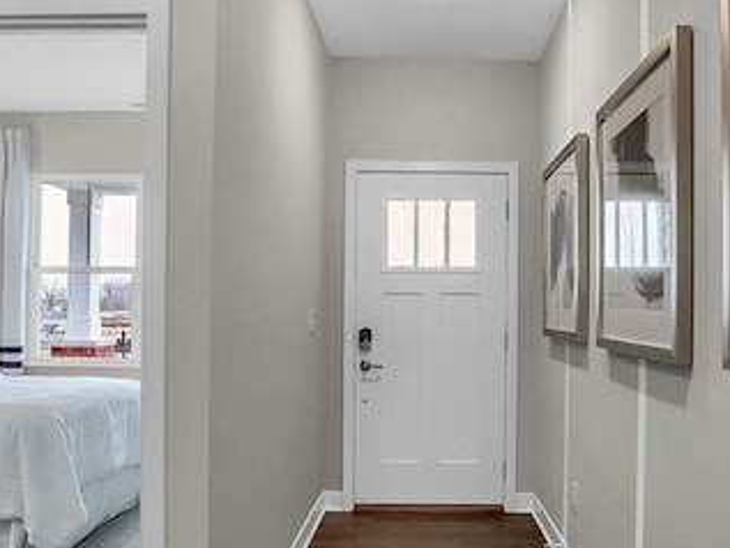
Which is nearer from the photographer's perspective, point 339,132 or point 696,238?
point 696,238

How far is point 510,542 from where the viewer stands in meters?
3.62

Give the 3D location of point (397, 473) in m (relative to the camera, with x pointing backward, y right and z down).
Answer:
(-4.27, 0.20, 1.18)

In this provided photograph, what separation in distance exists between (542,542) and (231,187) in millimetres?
2478

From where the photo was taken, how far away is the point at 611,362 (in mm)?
2530

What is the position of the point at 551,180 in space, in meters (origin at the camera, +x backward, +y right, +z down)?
(-3.72, 0.96, -0.47)

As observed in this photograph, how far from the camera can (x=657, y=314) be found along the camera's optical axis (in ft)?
6.49

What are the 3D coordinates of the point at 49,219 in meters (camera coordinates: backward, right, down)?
(-6.10, -2.45, -0.41)

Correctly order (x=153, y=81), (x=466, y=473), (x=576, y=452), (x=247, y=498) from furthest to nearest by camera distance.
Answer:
1. (x=466, y=473)
2. (x=576, y=452)
3. (x=247, y=498)
4. (x=153, y=81)

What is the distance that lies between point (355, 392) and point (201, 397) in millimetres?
2333

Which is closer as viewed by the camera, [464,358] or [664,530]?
[664,530]

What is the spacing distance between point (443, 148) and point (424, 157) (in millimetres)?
120

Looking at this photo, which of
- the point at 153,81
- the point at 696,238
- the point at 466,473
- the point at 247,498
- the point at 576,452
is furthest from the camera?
the point at 466,473

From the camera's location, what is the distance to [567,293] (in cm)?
327

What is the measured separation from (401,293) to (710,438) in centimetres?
276

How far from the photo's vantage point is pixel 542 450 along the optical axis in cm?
392

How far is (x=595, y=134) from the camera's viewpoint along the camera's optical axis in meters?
2.73

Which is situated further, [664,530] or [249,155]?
[249,155]

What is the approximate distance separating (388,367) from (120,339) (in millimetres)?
2657

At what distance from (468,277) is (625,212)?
6.54 ft

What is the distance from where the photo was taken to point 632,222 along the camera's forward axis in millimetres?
2246

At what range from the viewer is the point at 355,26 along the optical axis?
390cm

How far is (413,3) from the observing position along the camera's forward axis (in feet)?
11.7
